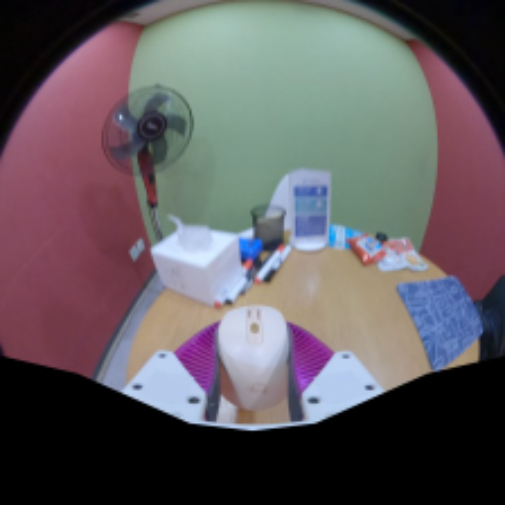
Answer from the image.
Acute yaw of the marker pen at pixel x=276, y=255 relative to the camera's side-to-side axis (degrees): 63°
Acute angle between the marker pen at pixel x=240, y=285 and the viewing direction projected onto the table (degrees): 32°
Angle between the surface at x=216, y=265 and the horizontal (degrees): 86°
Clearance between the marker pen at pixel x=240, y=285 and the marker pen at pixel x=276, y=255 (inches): 0.7 in
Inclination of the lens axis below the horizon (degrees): 32°
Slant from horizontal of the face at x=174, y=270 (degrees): 89°
